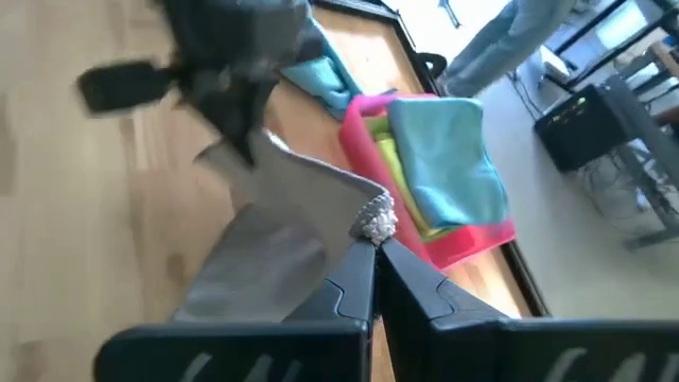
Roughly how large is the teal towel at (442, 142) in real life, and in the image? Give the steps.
Real size ~ 18.7 cm
Edge pixels: (430, 98), (466, 224)
Apparent size = sqrt((466 - 430)**2 + (224 - 98)**2) = 131 px
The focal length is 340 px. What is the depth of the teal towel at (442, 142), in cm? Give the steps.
Depth = focal length * real size / apparent size = 340 * 18.7 / 131 = 48.5 cm
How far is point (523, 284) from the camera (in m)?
0.545
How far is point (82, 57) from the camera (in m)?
0.386
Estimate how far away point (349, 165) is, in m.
0.501
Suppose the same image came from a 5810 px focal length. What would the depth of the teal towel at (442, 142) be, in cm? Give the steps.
Depth = focal length * real size / apparent size = 5810 * 18.7 / 131 = 829.4 cm
